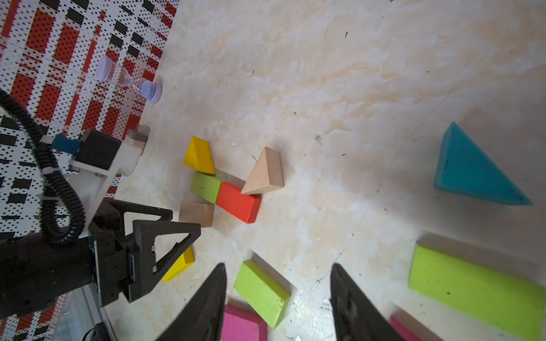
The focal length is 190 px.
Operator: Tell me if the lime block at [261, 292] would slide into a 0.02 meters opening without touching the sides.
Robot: No
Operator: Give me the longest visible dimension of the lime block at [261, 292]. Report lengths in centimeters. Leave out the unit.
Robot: 6.1
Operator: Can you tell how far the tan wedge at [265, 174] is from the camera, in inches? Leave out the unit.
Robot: 7.9
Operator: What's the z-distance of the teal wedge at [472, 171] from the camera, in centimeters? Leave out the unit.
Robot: 11.8
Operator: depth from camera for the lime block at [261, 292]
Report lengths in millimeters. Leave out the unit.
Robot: 198
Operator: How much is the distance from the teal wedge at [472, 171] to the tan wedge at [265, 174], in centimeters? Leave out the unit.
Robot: 15.6
